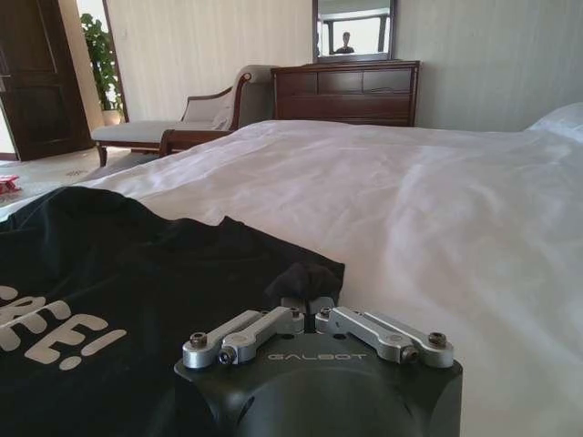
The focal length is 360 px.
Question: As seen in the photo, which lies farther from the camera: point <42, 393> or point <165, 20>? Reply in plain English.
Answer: Of point <42, 393> and point <165, 20>, the more remote from the camera is point <165, 20>.

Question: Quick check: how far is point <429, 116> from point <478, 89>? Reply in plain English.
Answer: A straight line from point <429, 116> to point <478, 89> would be 0.409 meters long.

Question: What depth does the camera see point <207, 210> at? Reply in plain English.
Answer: Point <207, 210> appears at a camera distance of 0.556 meters.

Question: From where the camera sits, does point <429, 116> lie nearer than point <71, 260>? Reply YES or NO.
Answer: NO.

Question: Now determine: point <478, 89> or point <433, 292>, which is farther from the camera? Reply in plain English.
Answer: Comparing point <433, 292> and point <478, 89>, the more distant object is point <478, 89>.

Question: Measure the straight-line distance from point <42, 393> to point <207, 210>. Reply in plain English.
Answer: Point <207, 210> lies at a distance from point <42, 393> of about 0.348 meters.

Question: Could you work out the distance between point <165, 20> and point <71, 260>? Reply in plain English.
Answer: distance from point <165, 20> to point <71, 260> is roughly 3.952 meters

